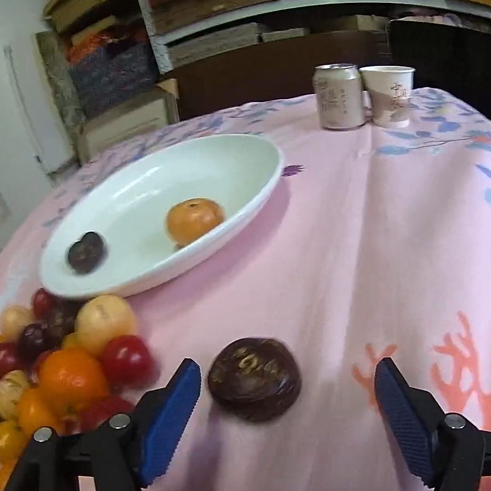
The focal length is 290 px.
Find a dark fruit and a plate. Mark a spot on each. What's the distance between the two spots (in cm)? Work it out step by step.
Dark fruit: at (254, 378), depth ≈ 11.2 cm
Plate: at (240, 152), depth ≈ 29.5 cm
Offset across the image ≈ 18.9 cm
Depth offset = 29.5 - 11.2 = 18.3 cm
Total distance = √(offset across the image² + depth offset²) = √(18.9² + 18.3²) = 26.3 cm
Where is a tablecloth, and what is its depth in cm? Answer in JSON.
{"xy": [429, 248], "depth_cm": 16.7}
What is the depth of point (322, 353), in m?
0.141
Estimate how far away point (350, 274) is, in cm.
17.3
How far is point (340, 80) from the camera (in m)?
0.296
